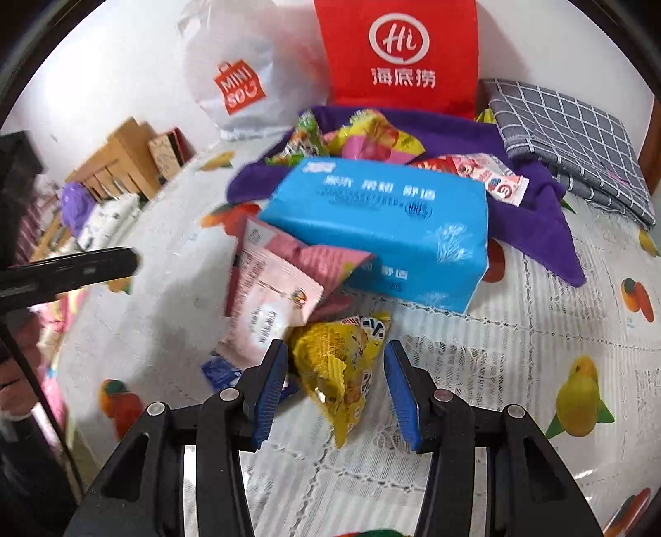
<question>Find the depth of the yellow snack bag located at <339, 372>. Report lengths in mm. Roughly is fine.</question>
<answer>About 108 millimetres.</answer>
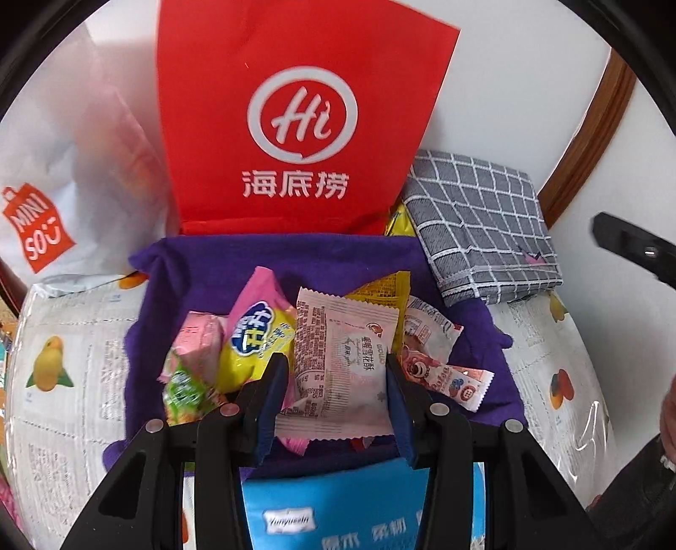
<question>Find the depth of the blue pack located at <359, 508>. Report lengths in mm. Roughly is fine.</question>
<answer>About 106 millimetres.</answer>
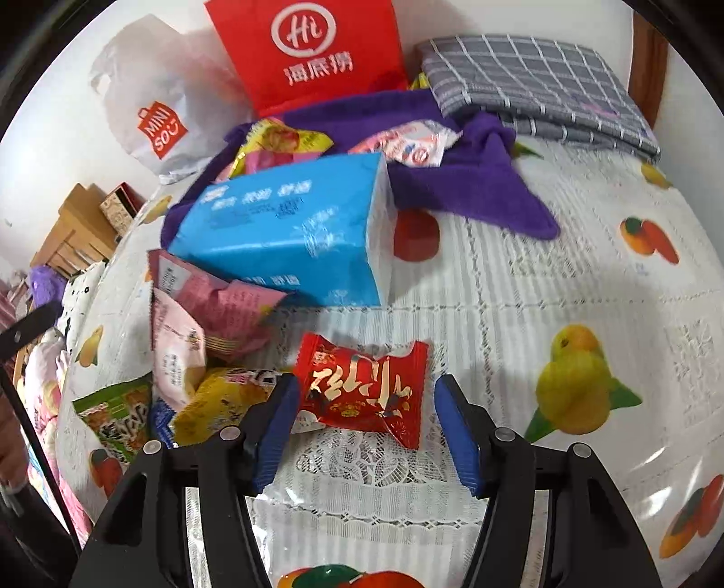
<question>Find the depth of the red snack packet located at <362, 391>. Report lengths in mm. Roughly is fine.</question>
<answer>About 121 millimetres.</answer>
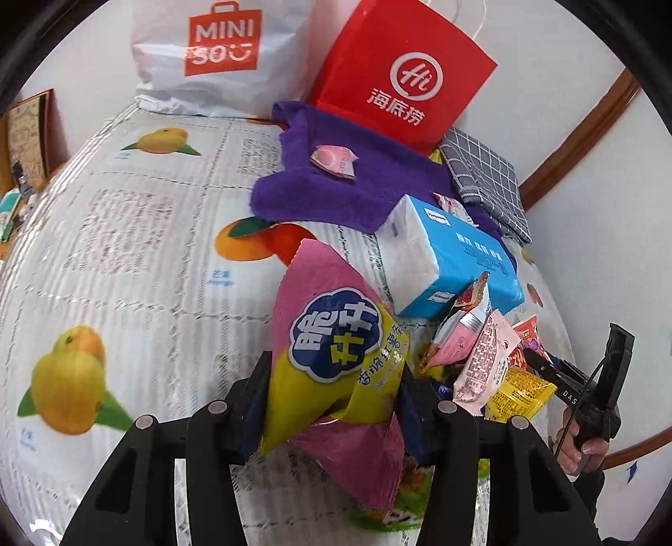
<question>Find the depth of the bench located at <139, 260>. Report lengths in mm. Roughly is fine.</question>
<answer>About 133 millimetres.</answer>
